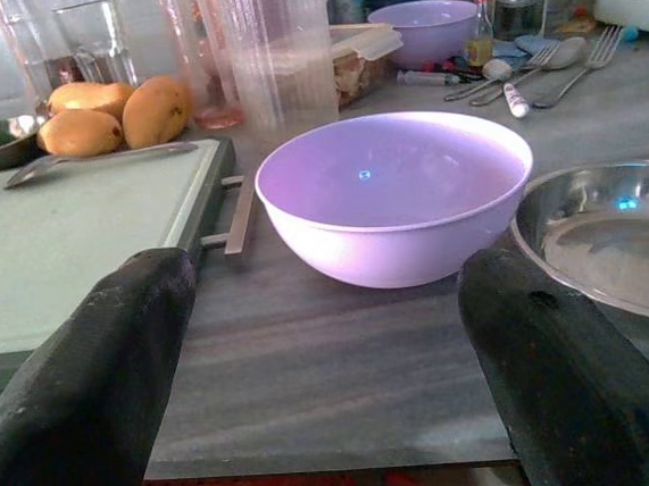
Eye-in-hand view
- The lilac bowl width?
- 11.5 centimetres
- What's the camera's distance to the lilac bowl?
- 28.5 centimetres
